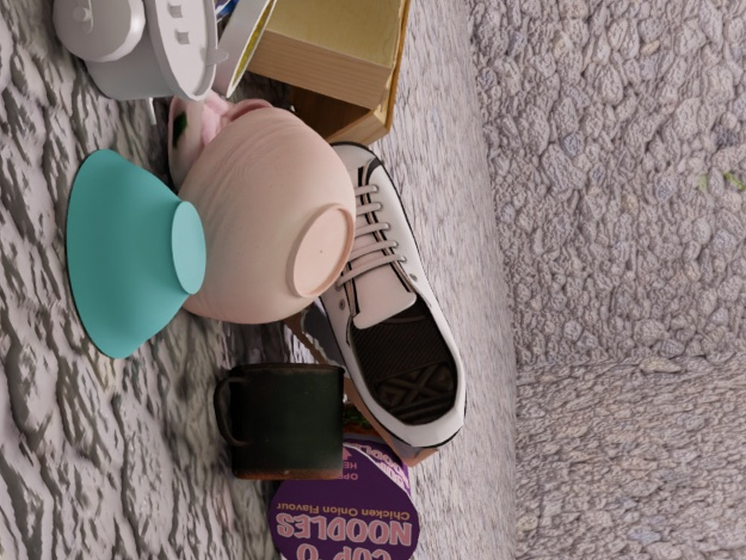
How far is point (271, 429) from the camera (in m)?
0.760
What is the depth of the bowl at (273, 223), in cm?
73.3
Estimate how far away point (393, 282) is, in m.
0.763
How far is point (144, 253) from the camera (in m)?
0.609
